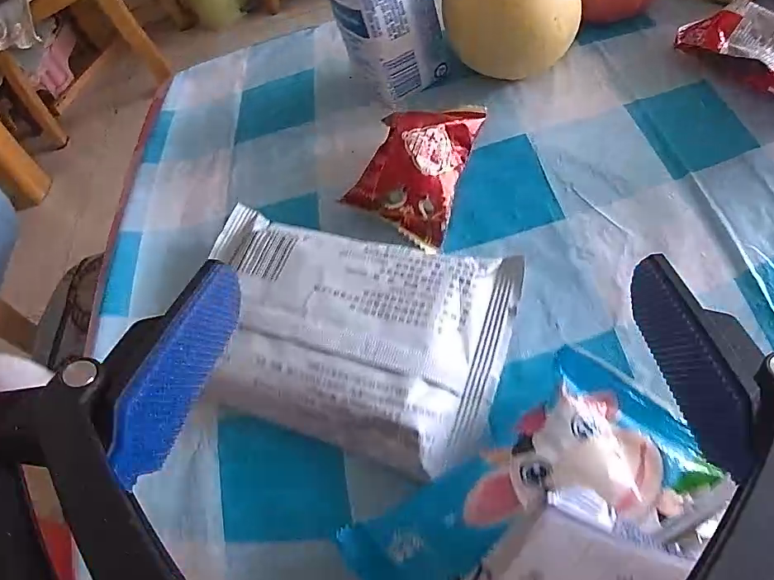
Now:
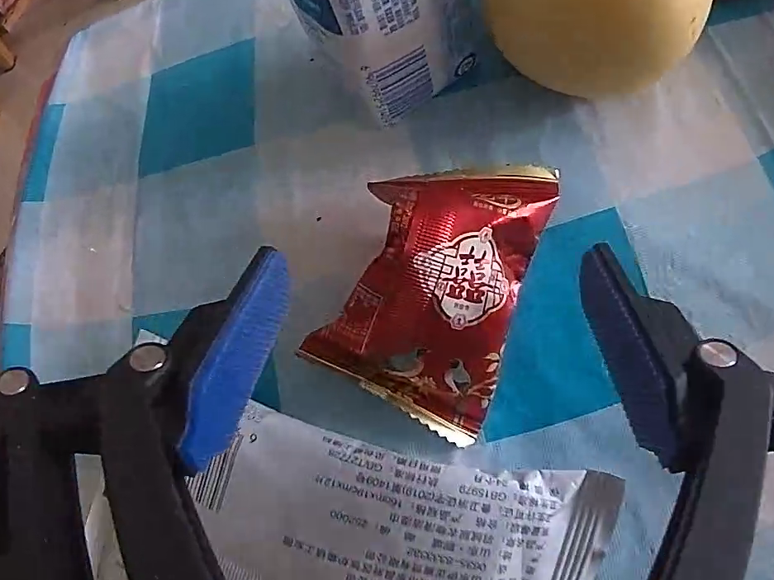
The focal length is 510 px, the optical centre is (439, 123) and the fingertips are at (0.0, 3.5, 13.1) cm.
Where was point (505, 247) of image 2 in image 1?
[454, 140]
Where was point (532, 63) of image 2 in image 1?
[475, 62]
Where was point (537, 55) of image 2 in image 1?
[476, 55]
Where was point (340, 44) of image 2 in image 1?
[368, 45]
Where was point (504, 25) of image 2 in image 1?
[458, 41]
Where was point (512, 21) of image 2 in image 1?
[461, 37]
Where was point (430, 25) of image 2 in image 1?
[417, 39]
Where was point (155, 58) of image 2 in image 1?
[244, 82]
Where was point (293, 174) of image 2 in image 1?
[338, 132]
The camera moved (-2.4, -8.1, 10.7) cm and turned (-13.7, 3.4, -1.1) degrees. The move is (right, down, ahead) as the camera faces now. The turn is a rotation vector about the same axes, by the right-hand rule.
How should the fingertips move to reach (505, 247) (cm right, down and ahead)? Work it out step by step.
In image 1: (454, 140)
Lens distortion: small
Corrected for the turn = (454, 140) rotated by (13.7, -3.4, 1.1) degrees = (424, 17)
Disparity in y = 17 - 247 = -230 px
Pixels from centre = 17 - 123 = -106 px
Depth = (focal length * move down - pixels from centre * move ahead) / disparity = (510 * (-8.1) - (-106) * 10.7) / (-230) = (-4131 - (-1134.2)) / (-230) = -2996.8 / (-230) = 13.0 cm
Right of the camera = (x - centre x) * depth / focal length = (505 - 439) * 13.0 / 510 = 1.7 cm
Down from the camera = (y - centre y) * depth / focal length = (247 - 123) * 13.0 / 510 = 3.2 cm
Offset = (right, down, depth) - fingertips = (1.7, 3.2, 13.0) - (0.0, 3.5, 13.1) = (1.7, -0.3, -0.1) cm
Would the fingertips close on that exact spot? yes
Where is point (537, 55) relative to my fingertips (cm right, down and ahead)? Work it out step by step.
In image 1: (476, 55)
Lens distortion: small
Corrected for the turn = (476, 55) rotated by (13.7, -3.4, 1.1) degrees = (450, -75)
Disparity in y = -75 - 55 = -130 px
Pixels from centre = -75 - 123 = -198 px
Depth = (focal length * move down - pixels from centre * move ahead) / disparity = (510 * (-8.1) - (-198) * 10.7) / (-130) = (-4131 - (-2118.6)) / (-130) = -2012.4 / (-130) = 15.5 cm
Right of the camera = (x - centre x) * depth / focal length = (537 - 439) * 15.5 / 510 = 3.0 cm
Down from the camera = (y - centre y) * depth / focal length = (55 - 123) * 15.5 / 510 = -2.1 cm
Offset = (right, down, depth) - fingertips = (3.0, -2.1, 15.5) - (0.0, 3.5, 13.1) = (3.0, -5.6, 2.4) cm
Would the fingertips close on that exact spot? no
